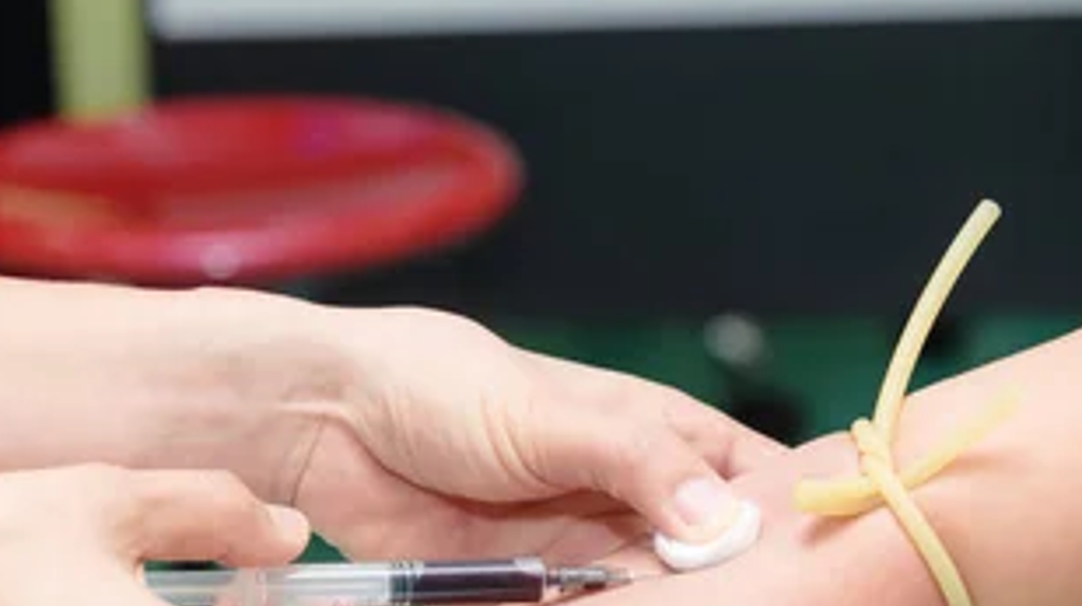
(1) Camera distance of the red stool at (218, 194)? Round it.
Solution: 183 cm
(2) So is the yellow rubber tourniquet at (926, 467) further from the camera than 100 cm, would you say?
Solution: No
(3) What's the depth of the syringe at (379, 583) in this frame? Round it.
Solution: 85 cm
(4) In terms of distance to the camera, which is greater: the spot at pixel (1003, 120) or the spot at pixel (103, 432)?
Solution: The spot at pixel (1003, 120)
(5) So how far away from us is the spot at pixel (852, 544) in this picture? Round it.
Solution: 83 cm
